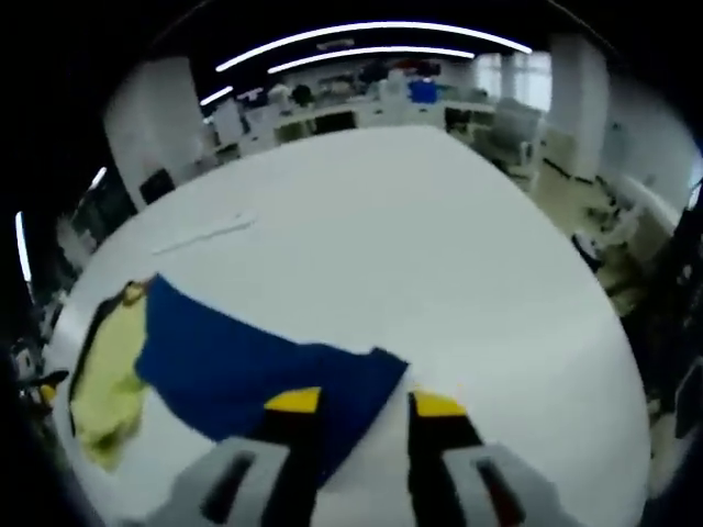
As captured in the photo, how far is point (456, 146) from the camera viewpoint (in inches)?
19.28

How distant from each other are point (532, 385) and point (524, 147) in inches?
75.55

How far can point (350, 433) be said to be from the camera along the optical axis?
117 millimetres

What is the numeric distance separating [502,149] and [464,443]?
2.200m

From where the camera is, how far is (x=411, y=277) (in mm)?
210

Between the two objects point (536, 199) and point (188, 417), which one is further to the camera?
point (536, 199)

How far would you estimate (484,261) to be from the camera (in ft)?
0.687

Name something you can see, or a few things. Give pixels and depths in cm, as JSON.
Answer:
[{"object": "blue panel", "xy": [253, 373], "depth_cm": 16.1}]

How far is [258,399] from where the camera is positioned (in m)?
0.141

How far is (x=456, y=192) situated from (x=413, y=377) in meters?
0.283

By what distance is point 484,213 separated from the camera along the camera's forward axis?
0.873 feet

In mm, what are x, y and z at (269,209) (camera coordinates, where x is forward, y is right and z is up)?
(357, -158, 129)

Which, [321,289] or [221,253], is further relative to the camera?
[221,253]

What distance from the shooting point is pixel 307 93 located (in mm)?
3713

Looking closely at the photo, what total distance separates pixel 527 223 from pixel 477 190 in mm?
102

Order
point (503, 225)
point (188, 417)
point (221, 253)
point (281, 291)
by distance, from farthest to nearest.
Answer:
point (221, 253)
point (503, 225)
point (281, 291)
point (188, 417)

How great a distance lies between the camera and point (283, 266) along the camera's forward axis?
24.7cm

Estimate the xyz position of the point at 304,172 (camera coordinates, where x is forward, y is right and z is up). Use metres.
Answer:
(0.455, -0.126, 0.247)
